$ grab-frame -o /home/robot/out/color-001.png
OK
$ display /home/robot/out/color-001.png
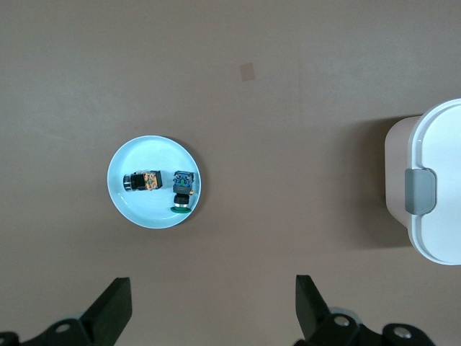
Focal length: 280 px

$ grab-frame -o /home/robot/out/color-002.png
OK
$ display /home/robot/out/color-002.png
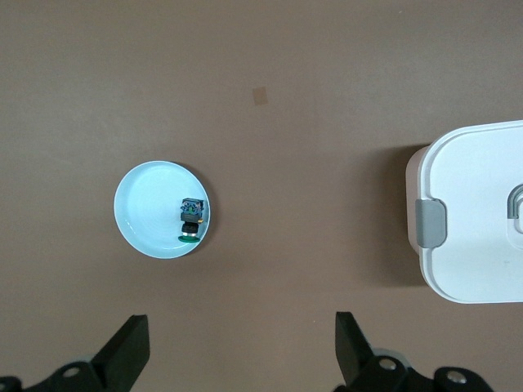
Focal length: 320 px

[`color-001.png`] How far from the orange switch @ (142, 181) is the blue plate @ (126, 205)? 7.5 centimeters
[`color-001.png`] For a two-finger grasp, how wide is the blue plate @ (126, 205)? 18.5 centimeters
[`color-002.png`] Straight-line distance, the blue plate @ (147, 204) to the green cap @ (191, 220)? 9.8 centimeters
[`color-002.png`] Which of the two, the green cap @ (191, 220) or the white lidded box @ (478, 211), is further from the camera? the green cap
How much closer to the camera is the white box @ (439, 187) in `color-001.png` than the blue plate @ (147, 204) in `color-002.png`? 21.9 centimeters
